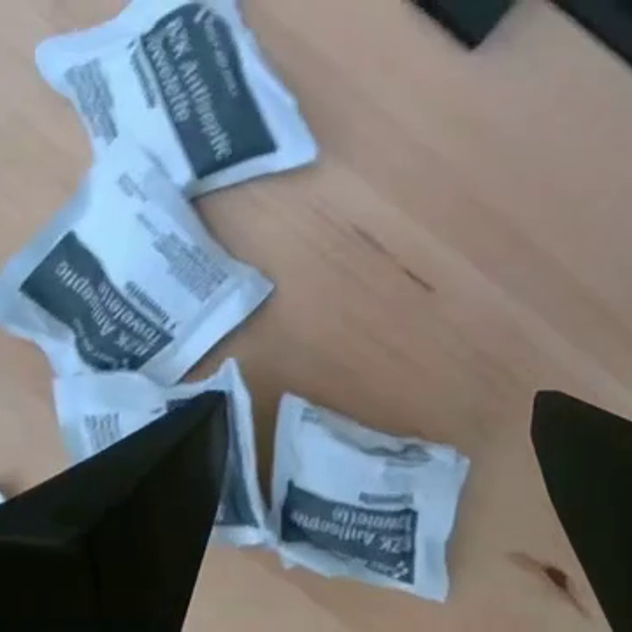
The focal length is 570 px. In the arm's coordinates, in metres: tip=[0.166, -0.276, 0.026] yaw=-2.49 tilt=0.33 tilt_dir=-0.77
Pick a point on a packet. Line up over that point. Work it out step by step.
Packet: at (164, 78)
Going straight down, the gripper lands at: (382, 394)
Error right in the picture ≈ -0.051 m
Error up in the picture ≈ 0.075 m
Picture right, in the arm's axes = (cos(yaw), sin(yaw)) = (cos(-2.49), sin(-2.49)) = (-0.795, -0.606)
Picture up, in the arm's axes = (-sin(yaw), cos(yaw)) = (0.606, -0.795)
Move = error right × picture right + error up × picture up = -0.051 × (-0.795, -0.606) + 0.075 × (0.606, -0.795) = (0.086, -0.029) m
Goal = tip + move = (0.166, -0.276) + (0.086, -0.029) = (0.252, -0.305) m
Distance to move = √(0.086² + (-0.029)²) = 0.091 m
Lined up before moving (within 0.02 m)? 0.091 ≥ 0.02, so no
